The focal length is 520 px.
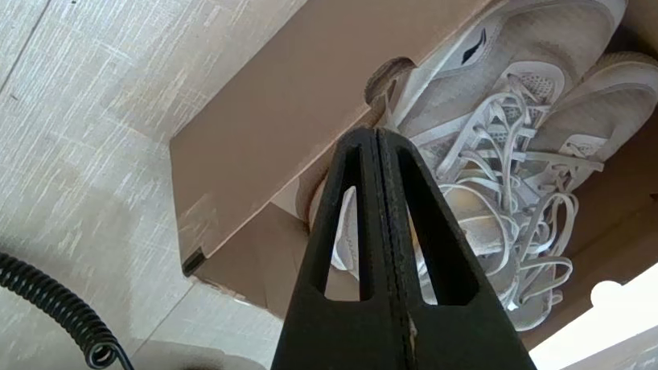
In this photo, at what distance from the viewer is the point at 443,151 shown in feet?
1.053

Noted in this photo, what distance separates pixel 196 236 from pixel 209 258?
0.020m

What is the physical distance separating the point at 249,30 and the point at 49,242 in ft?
0.751

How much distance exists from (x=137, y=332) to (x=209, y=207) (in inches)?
10.39

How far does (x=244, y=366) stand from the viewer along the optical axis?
59.5 centimetres

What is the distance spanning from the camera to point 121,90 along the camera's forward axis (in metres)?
0.351

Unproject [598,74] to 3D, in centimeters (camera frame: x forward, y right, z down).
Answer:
(33.3, 17.3, -7.1)

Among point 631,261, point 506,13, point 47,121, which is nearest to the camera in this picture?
point 506,13

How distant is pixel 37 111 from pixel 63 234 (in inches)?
4.36

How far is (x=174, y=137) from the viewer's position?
1.261 feet

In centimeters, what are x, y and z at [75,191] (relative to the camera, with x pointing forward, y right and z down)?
(38.7, -18.9, 0.4)

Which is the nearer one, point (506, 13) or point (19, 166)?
point (506, 13)

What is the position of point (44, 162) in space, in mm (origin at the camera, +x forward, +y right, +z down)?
(364, -200, -16)

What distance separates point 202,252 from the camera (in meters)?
0.285

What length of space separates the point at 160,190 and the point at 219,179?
12.2 cm

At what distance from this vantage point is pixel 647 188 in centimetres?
41.2

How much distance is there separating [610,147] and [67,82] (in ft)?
1.223

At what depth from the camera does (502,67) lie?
300 mm

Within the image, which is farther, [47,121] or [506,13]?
[47,121]

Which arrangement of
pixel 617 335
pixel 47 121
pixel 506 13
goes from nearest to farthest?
pixel 506 13, pixel 47 121, pixel 617 335

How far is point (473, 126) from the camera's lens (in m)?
0.311

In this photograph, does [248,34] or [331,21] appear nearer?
[331,21]

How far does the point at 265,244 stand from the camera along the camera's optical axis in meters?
0.356
